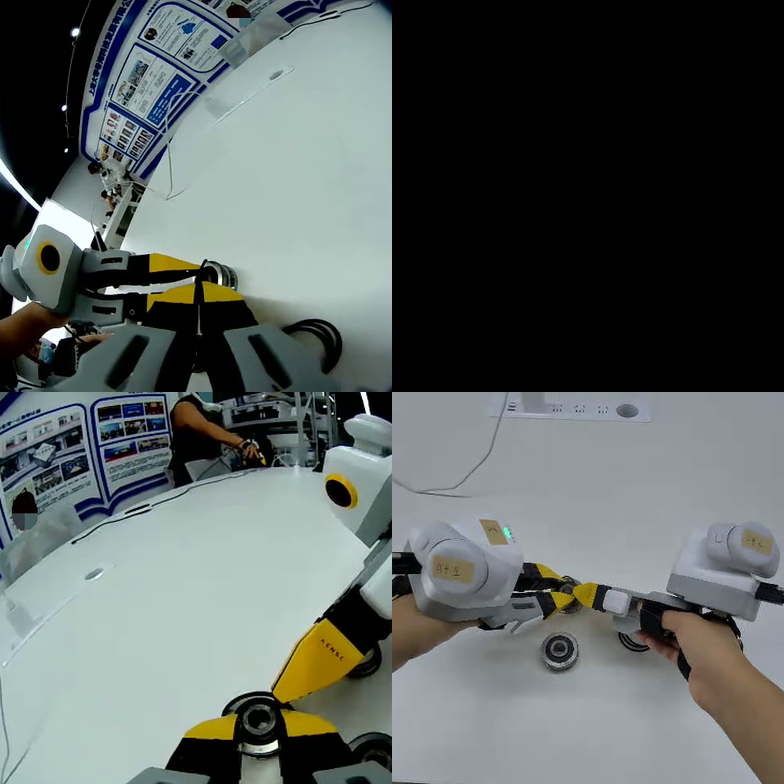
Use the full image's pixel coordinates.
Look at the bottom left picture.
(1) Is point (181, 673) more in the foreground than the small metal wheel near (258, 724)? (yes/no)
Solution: No
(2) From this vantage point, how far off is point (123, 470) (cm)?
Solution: About 204.1 cm
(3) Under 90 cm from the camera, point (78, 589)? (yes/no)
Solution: Yes
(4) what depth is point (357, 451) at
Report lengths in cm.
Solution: About 9.7 cm
